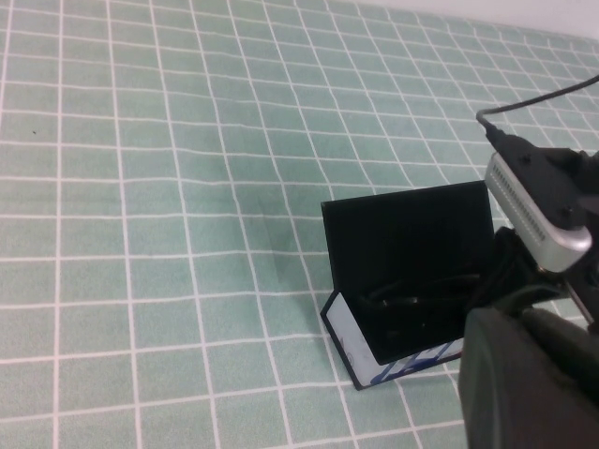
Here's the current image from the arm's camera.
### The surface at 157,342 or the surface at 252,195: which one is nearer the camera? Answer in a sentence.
That would be the surface at 157,342.

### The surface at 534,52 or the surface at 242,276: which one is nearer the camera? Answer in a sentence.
That would be the surface at 242,276.

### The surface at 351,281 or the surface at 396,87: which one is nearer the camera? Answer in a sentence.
That would be the surface at 351,281.

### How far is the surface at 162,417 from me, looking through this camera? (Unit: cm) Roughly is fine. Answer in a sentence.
The surface at 162,417 sits about 37 centimeters away.

